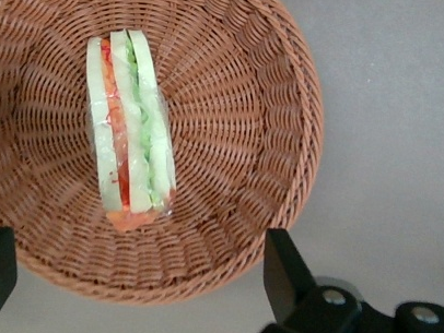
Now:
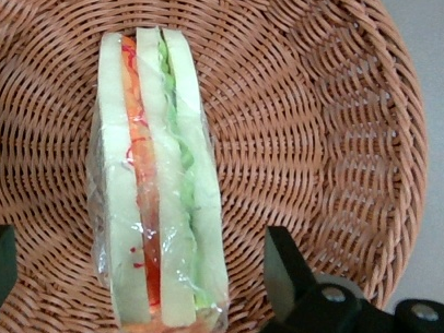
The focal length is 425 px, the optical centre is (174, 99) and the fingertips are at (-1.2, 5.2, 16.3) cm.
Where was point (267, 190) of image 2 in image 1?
[220, 135]
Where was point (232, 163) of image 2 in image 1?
[192, 118]
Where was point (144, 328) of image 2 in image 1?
[119, 214]
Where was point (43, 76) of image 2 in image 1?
[53, 73]
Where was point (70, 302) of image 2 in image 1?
[94, 228]
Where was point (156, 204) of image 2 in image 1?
[125, 146]
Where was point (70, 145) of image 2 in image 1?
[78, 119]
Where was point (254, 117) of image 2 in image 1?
[203, 84]
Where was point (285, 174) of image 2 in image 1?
[233, 122]
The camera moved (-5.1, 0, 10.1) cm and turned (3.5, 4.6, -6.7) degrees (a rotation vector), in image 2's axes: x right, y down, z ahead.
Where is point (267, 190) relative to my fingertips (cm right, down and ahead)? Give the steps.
In image 1: (220, 135)
Lens distortion: small
Without the rotation = (220, 135) rotated by (-3.5, -4.6, 6.7) degrees = (180, 164)
Disparity in x = 180 - 267 = -87 px
Pixels from centre = 180 - 174 = 6 px
Depth = (focal length × move right - pixels from centre × move ahead) / disparity = (425 × (-5.1) - 6 × 10.1) / (-87) = (-2167.5 - 60.6) / (-87) = -2228.1 / (-87) = 25.6 cm
Right of the camera = (x - centre x) × depth / focal length = (267 - 174) × 25.6 / 425 = 5.6 cm
Down from the camera = (y - centre y) × depth / focal length = (190 - 99) × 25.6 / 425 = 5.5 cm
From the fingertips = (right, down, depth) - fingertips = (5.6, 5.5, 25.6) - (-1.2, 5.2, 16.3) = (6.8, 0.3, 9.3) cm
If I closed now, would that point be between the fingertips? no
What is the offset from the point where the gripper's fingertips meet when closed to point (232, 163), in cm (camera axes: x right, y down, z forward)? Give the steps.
In image 1: (192, 118)
Lens distortion: small
Without the rotation = (192, 118) rotated by (-3.5, -4.6, 6.7) degrees = (154, 144)
Disparity in x = 154 - 232 = -78 px
Pixels from centre = 154 - 174 = -20 px
Depth = (focal length × move right - pixels from centre × move ahead) / disparity = (425 × (-5.1) - (-20) × 10.1) / (-78) = (-2167.5 - (-202)) / (-78) = -1965.5 / (-78) = 25.2 cm
Right of the camera = (x - centre x) × depth / focal length = (232 - 174) × 25.2 / 425 = 3.4 cm
Down from the camera = (y - centre y) × depth / focal length = (163 - 99) × 25.2 / 425 = 3.8 cm
From the fingertips = (right, down, depth) - fingertips = (3.4, 3.8, 25.2) - (-1.2, 5.2, 16.3) = (4.6, -1.4, 8.9) cm
If I closed now, would that point be between the fingertips? no
